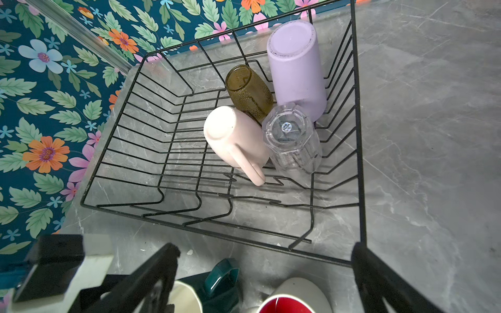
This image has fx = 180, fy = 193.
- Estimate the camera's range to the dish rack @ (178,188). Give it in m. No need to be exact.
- I'd say 0.39 m.
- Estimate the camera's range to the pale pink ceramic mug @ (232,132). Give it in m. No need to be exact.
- I'd say 0.23 m.
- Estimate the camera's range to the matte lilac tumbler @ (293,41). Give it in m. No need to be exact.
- I'd say 0.21 m.
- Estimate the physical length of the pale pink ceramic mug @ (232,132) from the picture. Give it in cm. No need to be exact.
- My estimate is 12 cm.
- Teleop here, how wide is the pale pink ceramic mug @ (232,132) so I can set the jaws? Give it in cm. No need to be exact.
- About 7 cm across.
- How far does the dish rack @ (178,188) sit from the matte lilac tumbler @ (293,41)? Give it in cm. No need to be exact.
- Best guess: 35 cm.
